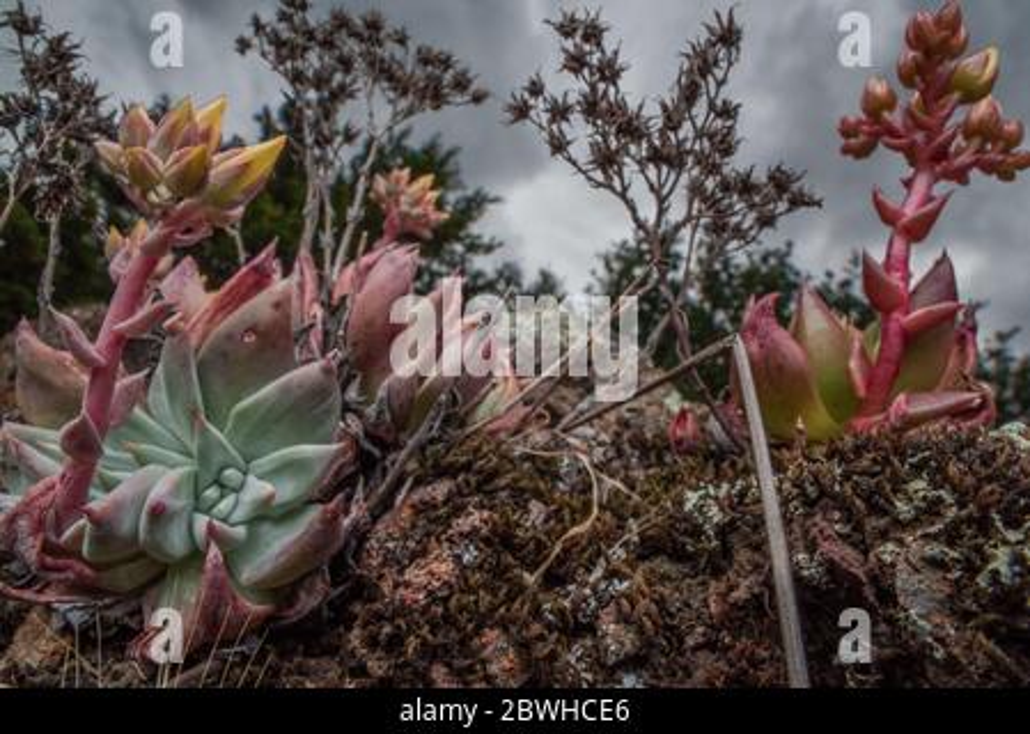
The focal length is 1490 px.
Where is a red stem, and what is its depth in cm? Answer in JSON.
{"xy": [108, 372], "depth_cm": 33.5}
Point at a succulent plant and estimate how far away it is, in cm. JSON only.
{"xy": [381, 331], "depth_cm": 42.4}
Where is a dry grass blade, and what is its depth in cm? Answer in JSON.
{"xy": [771, 526], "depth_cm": 31.3}
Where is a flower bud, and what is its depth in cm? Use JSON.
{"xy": [242, 175], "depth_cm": 33.4}
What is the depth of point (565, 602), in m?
0.35
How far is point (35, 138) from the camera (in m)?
0.46
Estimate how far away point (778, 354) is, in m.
0.42
